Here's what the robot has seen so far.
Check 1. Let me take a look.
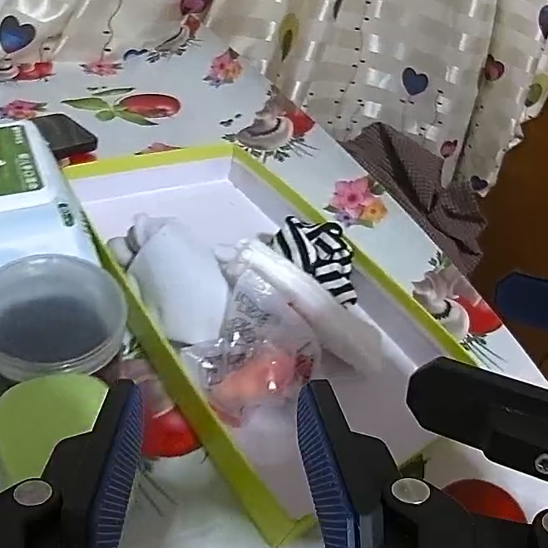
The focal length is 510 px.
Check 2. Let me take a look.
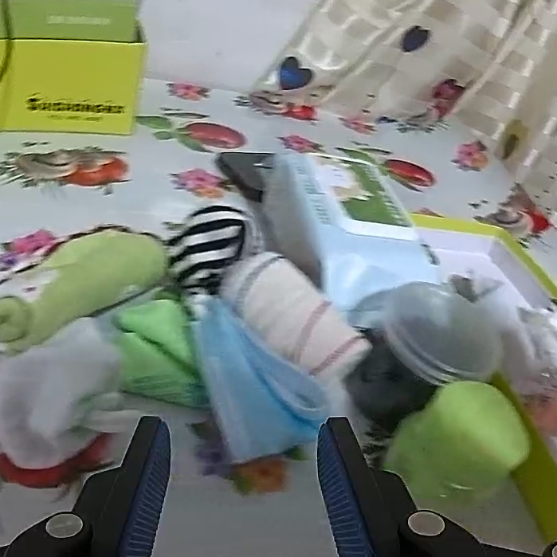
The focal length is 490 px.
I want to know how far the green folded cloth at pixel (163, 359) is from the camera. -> ~0.247 m
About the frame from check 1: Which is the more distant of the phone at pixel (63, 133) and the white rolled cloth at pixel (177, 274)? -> the phone
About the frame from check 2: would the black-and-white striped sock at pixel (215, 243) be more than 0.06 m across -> no
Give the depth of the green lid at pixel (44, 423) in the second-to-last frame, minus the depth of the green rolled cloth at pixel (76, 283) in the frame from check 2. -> -0.047 m
